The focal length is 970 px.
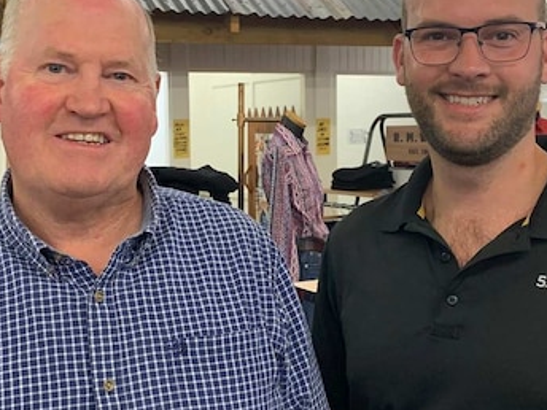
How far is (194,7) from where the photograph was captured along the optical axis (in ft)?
19.4

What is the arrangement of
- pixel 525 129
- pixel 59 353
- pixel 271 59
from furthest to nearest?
pixel 271 59
pixel 525 129
pixel 59 353

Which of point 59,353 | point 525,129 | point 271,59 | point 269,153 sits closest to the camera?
point 59,353

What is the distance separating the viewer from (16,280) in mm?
1380

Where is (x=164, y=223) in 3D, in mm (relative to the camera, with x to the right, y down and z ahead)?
(-169, 28, 1504)

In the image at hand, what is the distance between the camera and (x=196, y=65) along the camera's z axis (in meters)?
7.43

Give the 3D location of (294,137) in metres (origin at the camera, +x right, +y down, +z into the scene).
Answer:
(0.13, -0.42, 6.03)

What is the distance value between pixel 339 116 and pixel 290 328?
8.88 m

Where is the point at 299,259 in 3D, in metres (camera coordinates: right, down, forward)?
(0.16, 0.34, 6.02)

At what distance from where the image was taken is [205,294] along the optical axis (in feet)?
4.77

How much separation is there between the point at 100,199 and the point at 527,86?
2.34 ft

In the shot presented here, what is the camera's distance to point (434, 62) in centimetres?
160

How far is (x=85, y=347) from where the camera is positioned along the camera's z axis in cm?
135

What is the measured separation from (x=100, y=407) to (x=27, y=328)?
0.50ft

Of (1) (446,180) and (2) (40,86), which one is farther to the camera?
(1) (446,180)

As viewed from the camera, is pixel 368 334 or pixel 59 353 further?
pixel 368 334

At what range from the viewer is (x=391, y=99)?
10200 millimetres

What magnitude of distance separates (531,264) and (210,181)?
433 centimetres

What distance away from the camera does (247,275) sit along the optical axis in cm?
151

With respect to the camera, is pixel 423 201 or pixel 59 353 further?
pixel 423 201

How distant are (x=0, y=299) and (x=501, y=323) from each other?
2.45 feet

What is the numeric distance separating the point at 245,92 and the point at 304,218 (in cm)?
383

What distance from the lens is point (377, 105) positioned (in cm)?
1029
